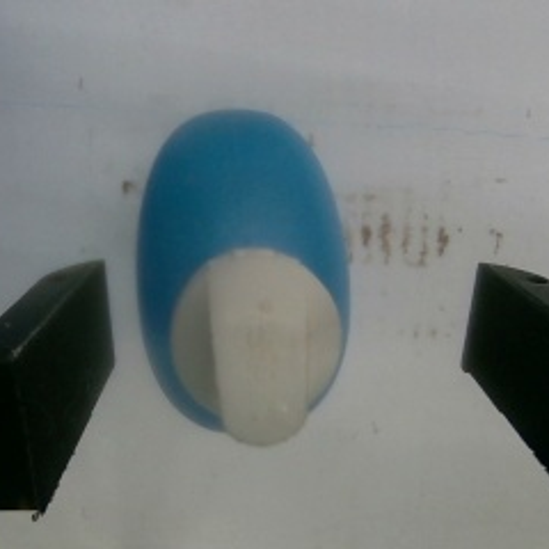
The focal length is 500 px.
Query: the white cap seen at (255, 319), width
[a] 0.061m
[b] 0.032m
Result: b
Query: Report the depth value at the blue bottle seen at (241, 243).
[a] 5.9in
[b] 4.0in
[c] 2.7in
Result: b
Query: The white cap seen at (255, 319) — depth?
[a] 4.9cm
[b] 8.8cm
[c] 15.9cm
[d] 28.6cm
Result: b
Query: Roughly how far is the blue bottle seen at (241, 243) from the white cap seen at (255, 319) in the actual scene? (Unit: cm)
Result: 1.9cm
